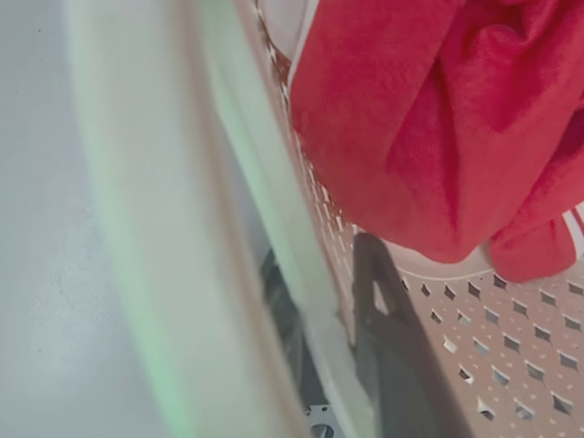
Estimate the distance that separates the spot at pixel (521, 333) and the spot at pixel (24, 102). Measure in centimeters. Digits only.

41.3

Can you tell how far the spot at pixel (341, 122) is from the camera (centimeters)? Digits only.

17.2

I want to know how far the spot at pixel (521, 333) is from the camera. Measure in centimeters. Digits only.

24.5

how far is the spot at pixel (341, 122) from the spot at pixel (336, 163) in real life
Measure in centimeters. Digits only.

1.4

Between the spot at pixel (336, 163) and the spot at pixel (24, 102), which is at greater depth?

spot at pixel (24, 102)

